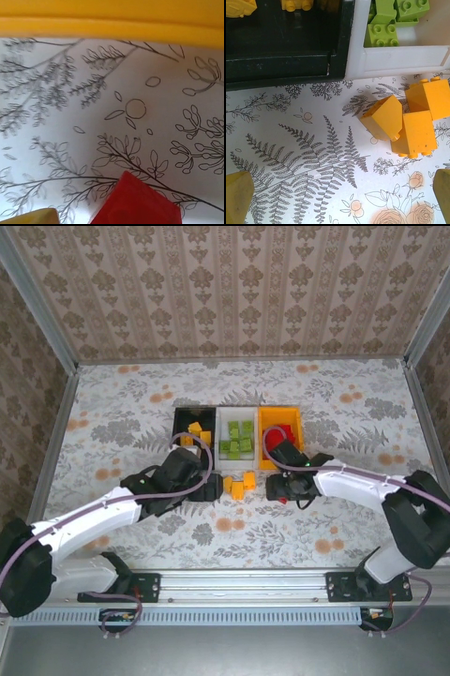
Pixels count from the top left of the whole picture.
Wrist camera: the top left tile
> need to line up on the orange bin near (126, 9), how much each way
To point right at the orange bin near (126, 9), I need to shift 5 millimetres left and 73 millimetres up.
